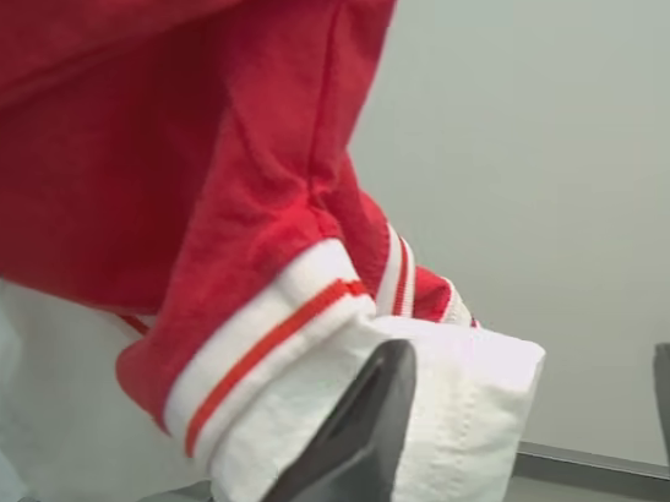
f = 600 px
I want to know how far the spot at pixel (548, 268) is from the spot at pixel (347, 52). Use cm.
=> 52.9 centimeters
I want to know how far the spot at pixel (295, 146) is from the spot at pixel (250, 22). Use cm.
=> 2.7 centimeters
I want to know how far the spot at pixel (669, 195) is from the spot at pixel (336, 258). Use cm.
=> 51.1 centimeters
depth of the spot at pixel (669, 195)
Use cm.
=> 53.5 centimeters
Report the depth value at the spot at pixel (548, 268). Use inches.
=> 24.5 inches
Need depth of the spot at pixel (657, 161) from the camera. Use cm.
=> 53.0 centimeters
